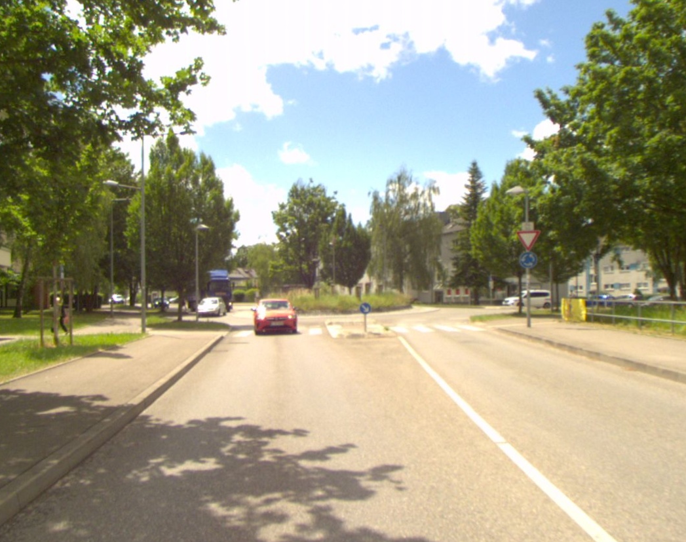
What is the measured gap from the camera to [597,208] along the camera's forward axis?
2202 cm

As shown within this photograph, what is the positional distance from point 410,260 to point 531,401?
6555 centimetres

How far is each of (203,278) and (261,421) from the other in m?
25.5

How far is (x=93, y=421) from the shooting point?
7.11 meters

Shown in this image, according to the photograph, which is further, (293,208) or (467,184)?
(293,208)

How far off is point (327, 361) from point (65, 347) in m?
7.83

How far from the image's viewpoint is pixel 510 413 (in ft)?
26.5

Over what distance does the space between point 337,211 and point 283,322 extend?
54946mm

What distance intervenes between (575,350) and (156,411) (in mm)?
9874

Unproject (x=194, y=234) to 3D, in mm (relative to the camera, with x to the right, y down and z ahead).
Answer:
(-7832, -1853, 30401)

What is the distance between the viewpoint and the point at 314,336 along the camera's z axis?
22507 mm

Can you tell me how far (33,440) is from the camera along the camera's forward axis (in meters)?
6.13

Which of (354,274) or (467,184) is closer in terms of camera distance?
(354,274)

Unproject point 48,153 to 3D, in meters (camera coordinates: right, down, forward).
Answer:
(-3.68, -1.44, 7.14)

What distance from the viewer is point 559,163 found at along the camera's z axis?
84.0 feet

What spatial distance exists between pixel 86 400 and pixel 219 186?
24488 mm

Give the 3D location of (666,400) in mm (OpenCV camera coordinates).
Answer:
(4507, 1848, 8799)

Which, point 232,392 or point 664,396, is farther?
point 232,392

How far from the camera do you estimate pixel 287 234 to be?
78.9 meters

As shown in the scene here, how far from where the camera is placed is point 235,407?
8.78m

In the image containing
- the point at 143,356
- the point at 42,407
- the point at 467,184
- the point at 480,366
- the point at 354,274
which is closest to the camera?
the point at 42,407

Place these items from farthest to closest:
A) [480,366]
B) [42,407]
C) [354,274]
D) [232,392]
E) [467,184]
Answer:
1. [467,184]
2. [354,274]
3. [480,366]
4. [232,392]
5. [42,407]

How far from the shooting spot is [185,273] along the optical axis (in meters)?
31.6
